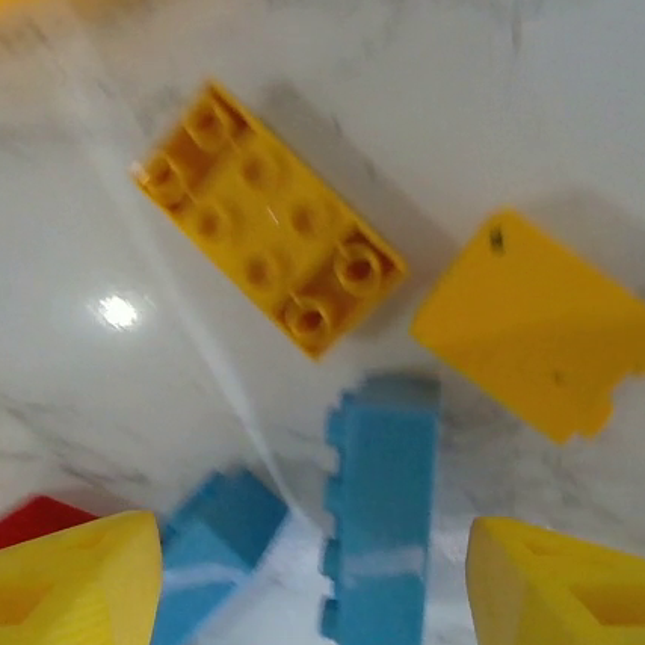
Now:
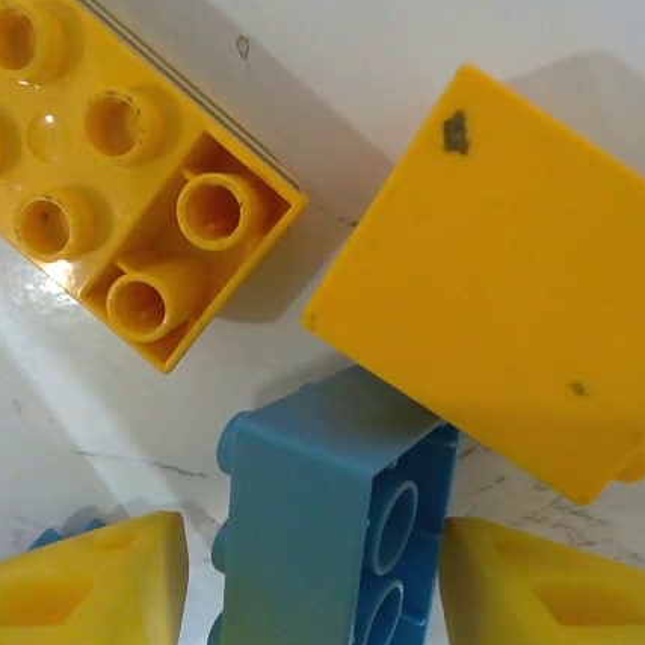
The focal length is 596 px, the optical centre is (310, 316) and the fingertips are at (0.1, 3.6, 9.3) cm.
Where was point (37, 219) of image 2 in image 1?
[251, 266]
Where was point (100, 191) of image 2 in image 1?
[289, 253]
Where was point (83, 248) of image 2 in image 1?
[276, 284]
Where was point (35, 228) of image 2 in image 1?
[249, 271]
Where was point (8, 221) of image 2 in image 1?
[233, 266]
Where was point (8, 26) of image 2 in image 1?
[250, 162]
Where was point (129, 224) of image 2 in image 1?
[303, 272]
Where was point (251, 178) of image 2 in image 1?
[377, 252]
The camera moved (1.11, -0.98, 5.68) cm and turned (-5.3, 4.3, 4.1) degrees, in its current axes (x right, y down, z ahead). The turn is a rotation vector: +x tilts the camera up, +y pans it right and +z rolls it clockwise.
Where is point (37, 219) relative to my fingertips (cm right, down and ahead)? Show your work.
Match in image 1: (251, 266)
Lens distortion: small
Corrected for the turn = (251, 266) rotated by (5.3, -4.3, -4.1) degrees = (199, 215)
Parallax in x = 199 - 37 = 162 px
Pixels from centre = 199 - 310 = -111 px
Depth = (focal length * move right - pixels from centre * move ahead) / parallax = (596 * 1.11 - (-111) * 5.68) / 162 = (661.56 - (-630.48)) / 162 = 1292.04 / 162 = 8.0 cm
Right of the camera = (x - centre x) * depth / focal length = (37 - 310) * 8.0 / 596 = -3.7 cm
Down from the camera = (y - centre y) * depth / focal length = (219 - 316) * 8.0 / 596 = -1.3 cm
Offset = (right, down, depth) - fingertips = (-3.7, -1.3, 8.0) - (0.1, 3.6, 9.3) = (-3.8, -4.9, -1.3) cm
Between the fingers? no
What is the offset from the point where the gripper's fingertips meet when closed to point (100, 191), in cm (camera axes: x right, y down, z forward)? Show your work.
Match in image 1: (289, 253)
Lens distortion: small
Corrected for the turn = (289, 253) rotated by (5.3, -4.3, -4.1) degrees = (237, 199)
Parallax in x = 237 - 100 = 137 px
Pixels from centre = 237 - 310 = -73 px
Depth = (focal length * move right - pixels from centre * move ahead) / parallax = (596 * 1.11 - (-73) * 5.68) / 137 = (661.56 - (-414.64)) / 137 = 1076.2 / 137 = 7.9 cm
Right of the camera = (x - centre x) * depth / focal length = (100 - 310) * 7.9 / 596 = -2.8 cm
Down from the camera = (y - centre y) * depth / focal length = (191 - 316) * 7.9 / 596 = -1.7 cm
Offset = (right, down, depth) - fingertips = (-2.8, -1.7, 7.9) - (0.1, 3.6, 9.3) = (-2.9, -5.3, -1.4) cm
Between the fingers? no
